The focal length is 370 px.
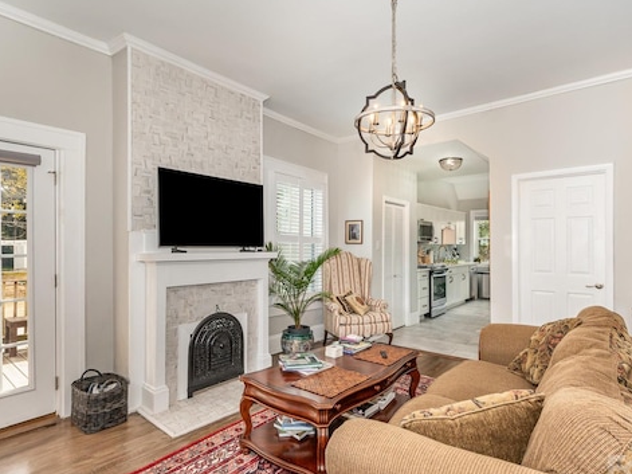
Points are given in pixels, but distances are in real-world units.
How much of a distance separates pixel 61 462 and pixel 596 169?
4965 millimetres

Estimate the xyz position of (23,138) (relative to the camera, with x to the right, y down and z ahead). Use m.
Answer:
(-2.10, -0.70, 2.72)

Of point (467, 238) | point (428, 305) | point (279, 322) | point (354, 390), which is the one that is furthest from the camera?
point (467, 238)

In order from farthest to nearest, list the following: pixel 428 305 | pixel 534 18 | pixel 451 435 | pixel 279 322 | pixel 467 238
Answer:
pixel 467 238, pixel 428 305, pixel 279 322, pixel 534 18, pixel 451 435

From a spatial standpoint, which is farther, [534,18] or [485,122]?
[485,122]

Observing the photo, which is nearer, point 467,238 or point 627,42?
point 627,42

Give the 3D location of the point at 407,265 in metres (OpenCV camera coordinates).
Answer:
(1.52, 0.48, 6.24)

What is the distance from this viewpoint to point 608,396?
1.10 m

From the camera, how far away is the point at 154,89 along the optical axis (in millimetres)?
3201

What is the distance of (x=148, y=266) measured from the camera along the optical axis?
3032mm

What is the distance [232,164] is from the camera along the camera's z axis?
3.80 metres

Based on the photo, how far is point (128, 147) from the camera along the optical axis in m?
3.03

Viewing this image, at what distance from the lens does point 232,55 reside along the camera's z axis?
3316 millimetres

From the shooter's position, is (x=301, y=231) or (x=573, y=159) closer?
(x=573, y=159)

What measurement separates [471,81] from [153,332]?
3.74 m

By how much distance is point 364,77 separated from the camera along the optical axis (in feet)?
12.1

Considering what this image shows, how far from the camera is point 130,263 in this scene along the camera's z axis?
301 centimetres

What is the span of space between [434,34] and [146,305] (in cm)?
312

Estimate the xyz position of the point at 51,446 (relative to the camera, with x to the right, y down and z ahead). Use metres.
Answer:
(-1.74, 1.38, 2.44)

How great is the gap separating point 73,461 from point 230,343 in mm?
1517

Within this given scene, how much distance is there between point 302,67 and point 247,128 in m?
0.85

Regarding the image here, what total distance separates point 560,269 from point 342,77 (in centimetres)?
297

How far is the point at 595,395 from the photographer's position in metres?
1.02
